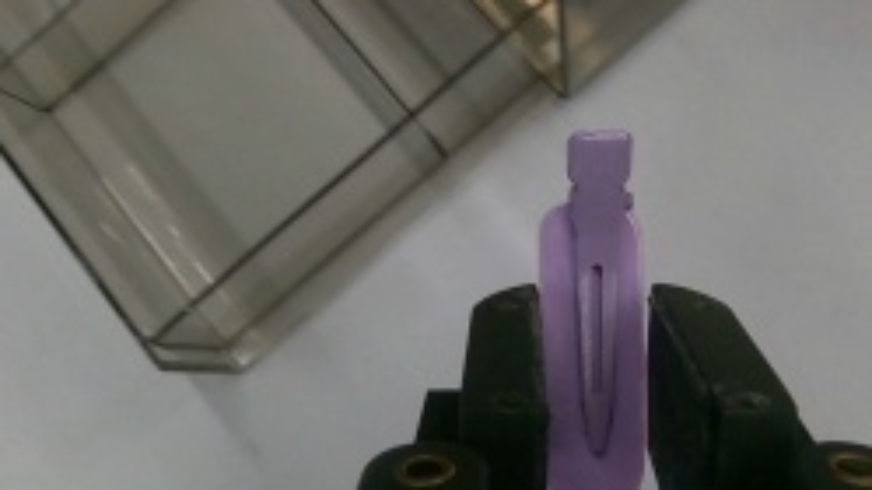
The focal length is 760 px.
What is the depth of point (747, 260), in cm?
15.9
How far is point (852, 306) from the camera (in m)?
0.157
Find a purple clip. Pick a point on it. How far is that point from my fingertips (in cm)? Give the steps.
Where the fingertips would meet: pixel (594, 355), depth ≈ 11.2 cm
Purple clip: pixel (590, 232), depth ≈ 9.2 cm
Ahead = object depth - fingertip depth = 9.2 - 11.2 = -2.0 cm
Right of the fingertips ≈ -0.2 cm
Down from the fingertips ≈ -1.6 cm
Total distance = √(ahead² + right² + down²) = √((-2.0)² + (-0.2)² + (-1.6)²) = 2.6 cm
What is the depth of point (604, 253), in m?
0.093
